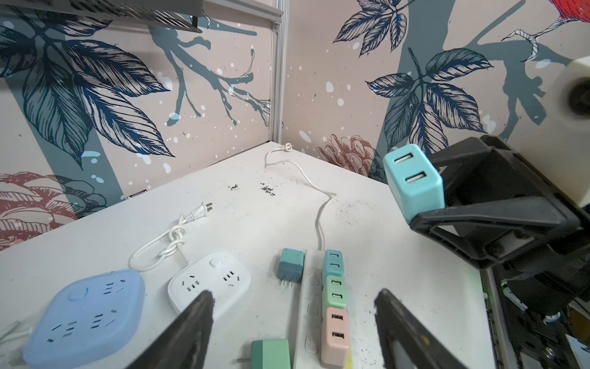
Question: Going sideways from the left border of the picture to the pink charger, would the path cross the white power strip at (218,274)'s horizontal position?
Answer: yes

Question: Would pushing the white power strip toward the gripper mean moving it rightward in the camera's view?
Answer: yes

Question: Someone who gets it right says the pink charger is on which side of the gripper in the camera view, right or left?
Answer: right

